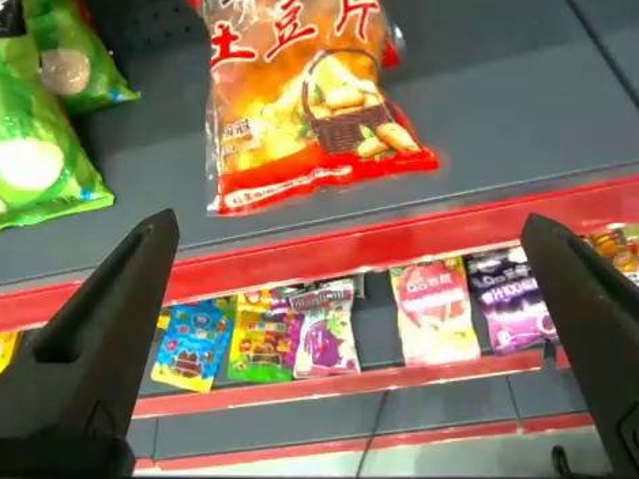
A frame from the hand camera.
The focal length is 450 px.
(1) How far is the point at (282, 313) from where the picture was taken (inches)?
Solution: Approximately 28.8 in
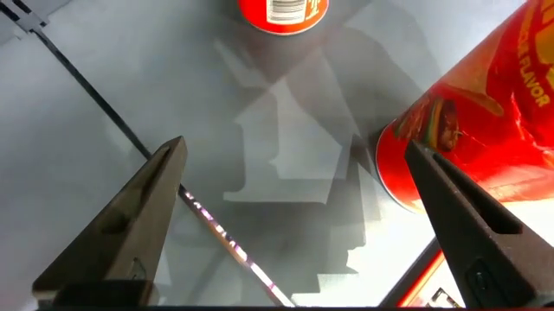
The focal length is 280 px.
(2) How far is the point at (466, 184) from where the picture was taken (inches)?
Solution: Approximately 3.8 in
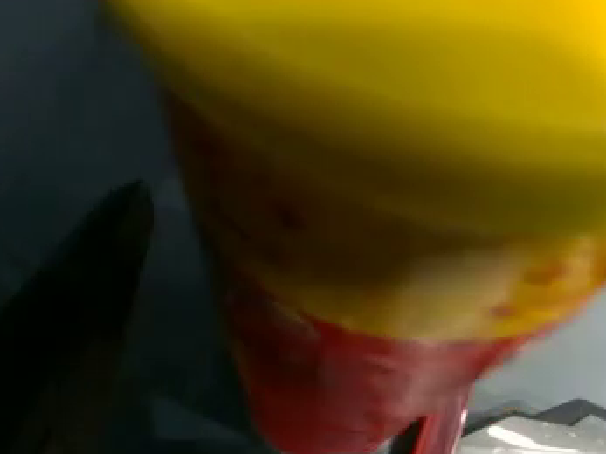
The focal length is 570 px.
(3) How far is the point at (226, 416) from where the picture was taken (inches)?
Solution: Approximately 8.4 in
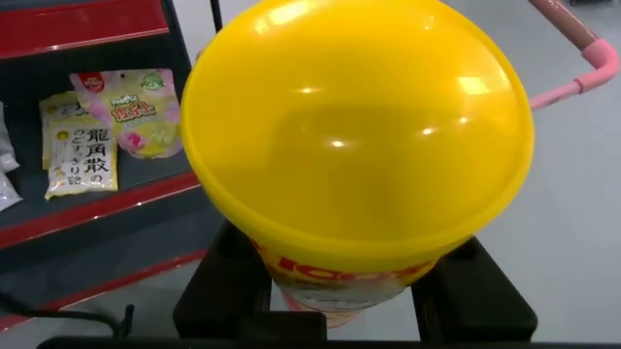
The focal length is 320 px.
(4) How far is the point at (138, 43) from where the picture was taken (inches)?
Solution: Approximately 27.6 in
